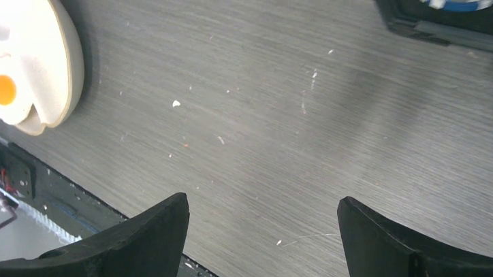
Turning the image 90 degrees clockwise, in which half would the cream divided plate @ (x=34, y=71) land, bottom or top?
top
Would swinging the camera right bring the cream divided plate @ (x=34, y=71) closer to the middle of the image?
no
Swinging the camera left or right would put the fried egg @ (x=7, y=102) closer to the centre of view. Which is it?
left
